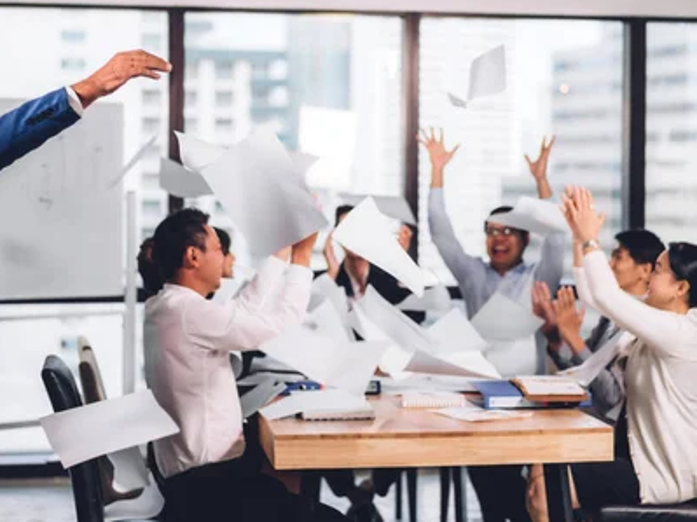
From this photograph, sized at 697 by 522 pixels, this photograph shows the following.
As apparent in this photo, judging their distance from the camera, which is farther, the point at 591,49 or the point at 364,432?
the point at 591,49

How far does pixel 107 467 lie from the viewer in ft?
9.82

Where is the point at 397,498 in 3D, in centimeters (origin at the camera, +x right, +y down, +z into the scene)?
(20, 95, 456)

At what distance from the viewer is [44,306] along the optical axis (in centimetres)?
530

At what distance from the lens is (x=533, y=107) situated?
5610mm

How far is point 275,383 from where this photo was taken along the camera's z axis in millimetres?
3461

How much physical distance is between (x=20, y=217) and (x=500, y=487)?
2545 mm

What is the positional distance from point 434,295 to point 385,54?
1.71 meters

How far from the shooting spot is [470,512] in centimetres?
462

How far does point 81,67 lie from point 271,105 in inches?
35.3

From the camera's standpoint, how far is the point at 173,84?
17.6 feet

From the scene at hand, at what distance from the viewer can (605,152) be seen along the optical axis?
5.70 m

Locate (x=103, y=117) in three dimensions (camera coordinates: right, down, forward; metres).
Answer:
(-1.09, -0.64, 5.11)

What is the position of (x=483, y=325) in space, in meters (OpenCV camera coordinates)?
(0.45, 0.21, 3.79)

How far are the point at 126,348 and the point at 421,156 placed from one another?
1674 millimetres

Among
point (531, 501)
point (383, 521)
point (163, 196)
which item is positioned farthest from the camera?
point (163, 196)

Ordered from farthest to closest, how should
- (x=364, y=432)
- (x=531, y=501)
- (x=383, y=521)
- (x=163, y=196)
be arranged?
1. (x=163, y=196)
2. (x=383, y=521)
3. (x=531, y=501)
4. (x=364, y=432)

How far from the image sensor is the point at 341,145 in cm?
452

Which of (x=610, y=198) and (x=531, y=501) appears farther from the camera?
(x=610, y=198)

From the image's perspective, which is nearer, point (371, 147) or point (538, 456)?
point (538, 456)

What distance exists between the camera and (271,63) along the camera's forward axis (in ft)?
17.8

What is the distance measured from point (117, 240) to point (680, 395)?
293 cm

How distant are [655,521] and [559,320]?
0.75m
